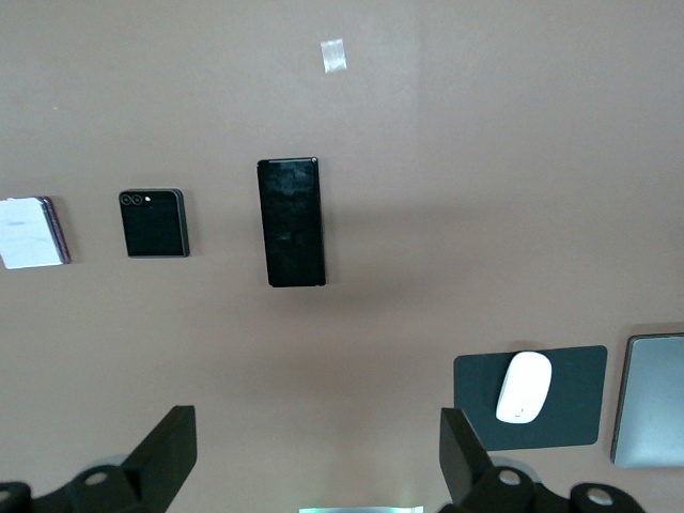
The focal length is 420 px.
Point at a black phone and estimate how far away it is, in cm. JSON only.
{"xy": [289, 181], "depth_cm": 48.4}
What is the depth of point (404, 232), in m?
0.508
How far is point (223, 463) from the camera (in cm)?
62.2
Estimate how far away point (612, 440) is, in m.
0.594
